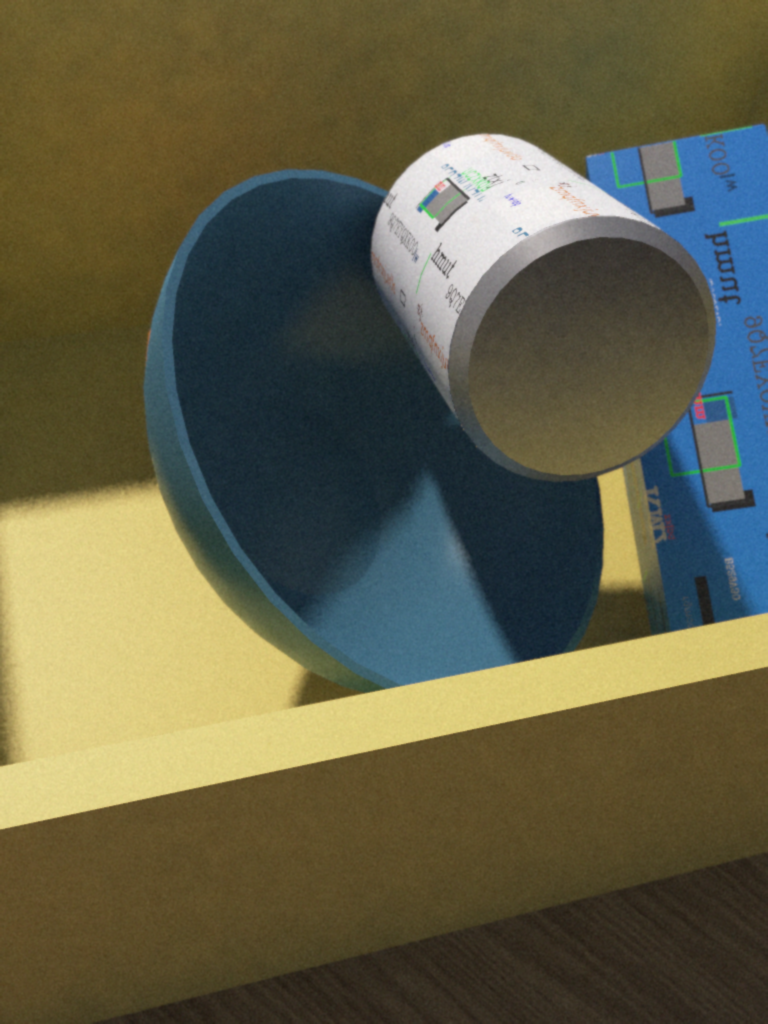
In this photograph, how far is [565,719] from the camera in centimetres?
26.3

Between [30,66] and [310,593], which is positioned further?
[30,66]

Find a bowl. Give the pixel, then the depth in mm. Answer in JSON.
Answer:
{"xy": [345, 458], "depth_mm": 419}

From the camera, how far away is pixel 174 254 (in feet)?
1.654

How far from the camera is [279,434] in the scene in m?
0.402

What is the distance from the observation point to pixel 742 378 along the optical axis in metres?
0.399

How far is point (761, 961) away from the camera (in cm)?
40.2

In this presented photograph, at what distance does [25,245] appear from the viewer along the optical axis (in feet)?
1.573

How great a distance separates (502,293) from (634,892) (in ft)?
0.740

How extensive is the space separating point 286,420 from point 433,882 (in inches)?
6.28

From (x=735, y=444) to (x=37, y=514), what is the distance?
266 millimetres

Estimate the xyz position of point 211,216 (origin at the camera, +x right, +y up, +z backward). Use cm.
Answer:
(-4.8, 8.3, -33.4)

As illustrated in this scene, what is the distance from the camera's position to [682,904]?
410mm

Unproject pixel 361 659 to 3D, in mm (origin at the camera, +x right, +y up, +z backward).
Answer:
(-7, -46, -370)

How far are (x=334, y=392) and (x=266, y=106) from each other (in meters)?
0.120

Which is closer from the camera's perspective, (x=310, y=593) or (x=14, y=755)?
(x=310, y=593)

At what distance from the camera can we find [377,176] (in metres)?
0.499

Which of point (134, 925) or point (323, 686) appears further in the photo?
point (323, 686)
